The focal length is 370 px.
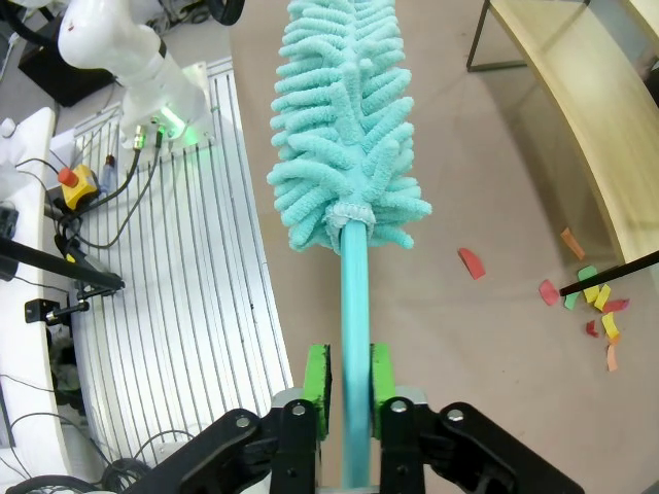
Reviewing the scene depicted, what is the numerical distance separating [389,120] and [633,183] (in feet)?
1.221

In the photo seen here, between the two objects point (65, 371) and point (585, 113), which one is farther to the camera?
point (65, 371)

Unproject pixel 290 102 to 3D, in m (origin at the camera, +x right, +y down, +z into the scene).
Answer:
(-0.017, -0.072, 0.163)

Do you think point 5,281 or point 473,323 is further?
point 5,281

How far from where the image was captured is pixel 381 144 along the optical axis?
15.0 cm

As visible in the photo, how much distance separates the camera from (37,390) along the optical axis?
547mm

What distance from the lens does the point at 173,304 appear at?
663 mm

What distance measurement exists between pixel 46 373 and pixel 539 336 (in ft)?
2.830

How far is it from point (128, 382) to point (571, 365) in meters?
0.779

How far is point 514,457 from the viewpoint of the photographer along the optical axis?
74mm

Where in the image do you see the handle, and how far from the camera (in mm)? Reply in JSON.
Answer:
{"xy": [354, 309], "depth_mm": 139}

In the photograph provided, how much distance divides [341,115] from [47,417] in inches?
30.42

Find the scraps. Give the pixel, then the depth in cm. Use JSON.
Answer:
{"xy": [590, 297], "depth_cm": 44.8}

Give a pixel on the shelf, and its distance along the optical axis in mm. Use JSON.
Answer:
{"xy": [587, 113], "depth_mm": 346}

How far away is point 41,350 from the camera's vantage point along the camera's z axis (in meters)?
0.568

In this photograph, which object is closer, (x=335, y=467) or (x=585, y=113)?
(x=585, y=113)

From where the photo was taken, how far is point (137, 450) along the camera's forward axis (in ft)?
1.989

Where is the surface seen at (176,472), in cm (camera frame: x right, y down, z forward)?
(-3.7, 5.3, 7.5)

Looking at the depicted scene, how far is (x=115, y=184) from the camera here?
728 millimetres

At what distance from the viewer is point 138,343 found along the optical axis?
65.4cm
